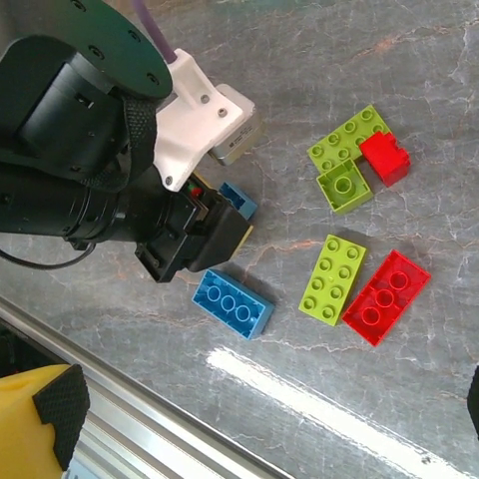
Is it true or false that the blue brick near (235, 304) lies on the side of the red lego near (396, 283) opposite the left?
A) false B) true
A) false
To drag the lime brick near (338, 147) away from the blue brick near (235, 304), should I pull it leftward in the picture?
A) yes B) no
B) no
